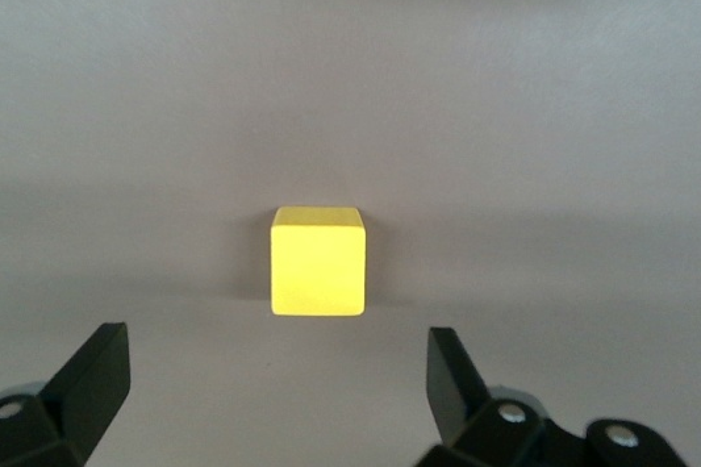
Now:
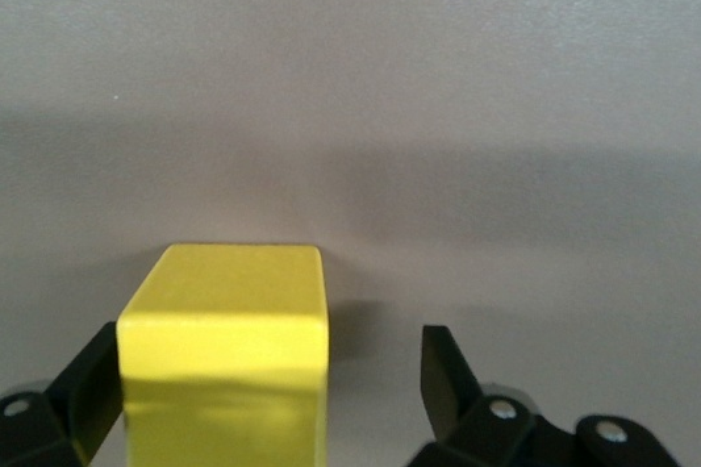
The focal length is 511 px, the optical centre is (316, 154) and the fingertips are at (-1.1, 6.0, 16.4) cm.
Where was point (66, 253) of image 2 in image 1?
[225, 212]
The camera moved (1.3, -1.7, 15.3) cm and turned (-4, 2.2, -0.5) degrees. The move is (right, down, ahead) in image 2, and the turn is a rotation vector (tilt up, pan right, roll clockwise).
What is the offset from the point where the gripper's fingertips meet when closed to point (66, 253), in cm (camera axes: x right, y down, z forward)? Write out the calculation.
Match in image 1: (225, 212)
Lens distortion: small
Corrected for the turn = (225, 212) rotated by (4, -2.2, 0.5) degrees = (205, 176)
Disparity in x = 205 − 66 = 139 px
Pixels from centre = 205 − 316 = -111 px
Depth = (focal length × move right − pixels from centre × move ahead) / disparity = (511 × 1.3 − (-111) × 15.3) / 139 = (664.3 − (-1698.3)) / 139 = 2362.6 / 139 = 17.0 cm
Right of the camera = (x − centre x) × depth / focal length = (66 − 316) × 17.0 / 511 = -8.3 cm
Down from the camera = (y − centre y) × depth / focal length = (253 − 154) × 17.0 / 511 = 3.3 cm
From the fingertips = (right, down, depth) − fingertips = (-8.3, 3.3, 17.0) − (-1.1, 6.0, 16.4) = (-7.2, -2.7, 0.6) cm
Between the fingers? no
